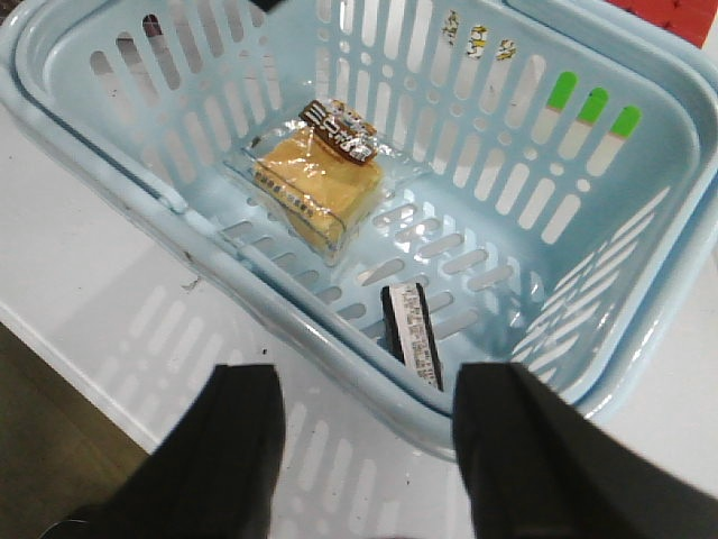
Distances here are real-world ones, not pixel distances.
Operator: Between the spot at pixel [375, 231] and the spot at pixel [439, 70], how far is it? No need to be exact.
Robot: 13 centimetres
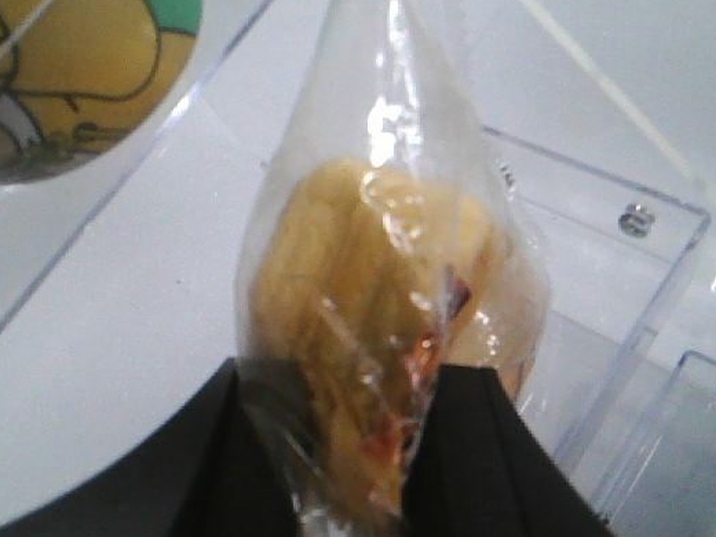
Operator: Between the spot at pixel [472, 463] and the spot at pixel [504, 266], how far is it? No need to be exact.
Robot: 6 centimetres
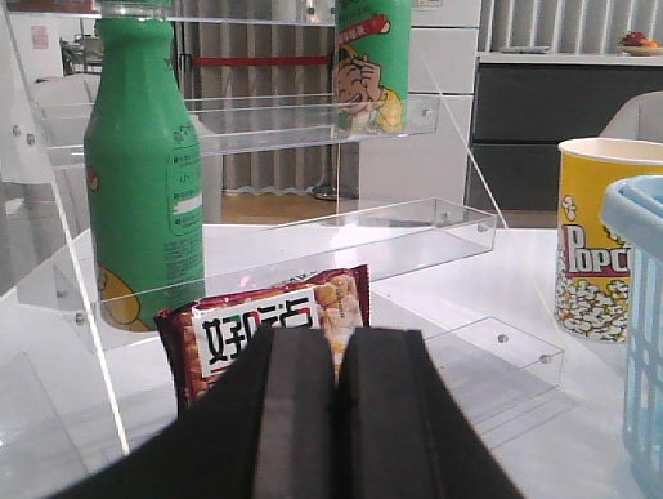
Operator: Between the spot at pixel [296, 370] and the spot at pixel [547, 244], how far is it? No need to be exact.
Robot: 84 centimetres
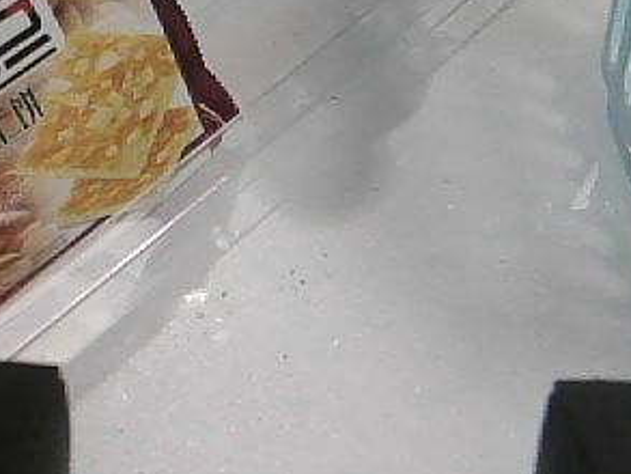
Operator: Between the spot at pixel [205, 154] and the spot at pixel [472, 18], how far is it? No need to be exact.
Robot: 14 centimetres
